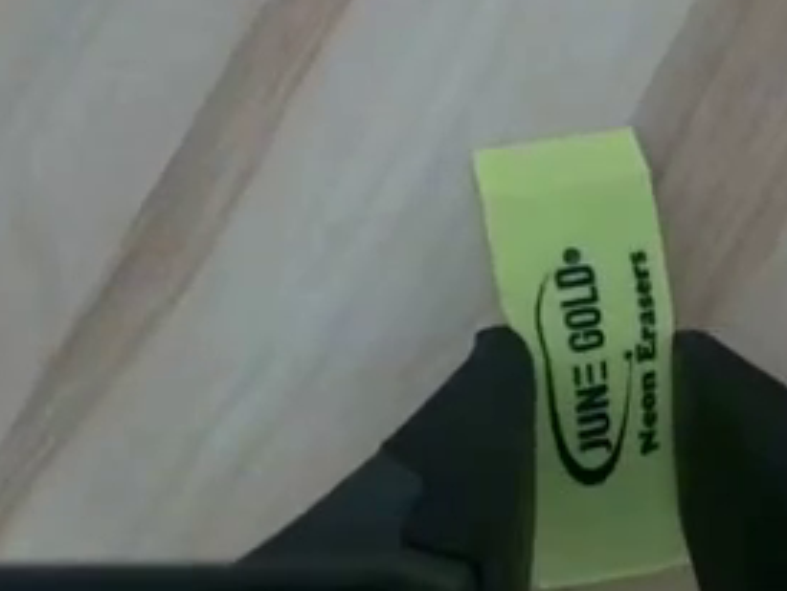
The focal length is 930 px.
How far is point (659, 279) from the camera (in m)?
0.10
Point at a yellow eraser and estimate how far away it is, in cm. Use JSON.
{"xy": [567, 193], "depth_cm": 10.1}
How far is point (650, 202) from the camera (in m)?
0.10
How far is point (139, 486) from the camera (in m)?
0.10
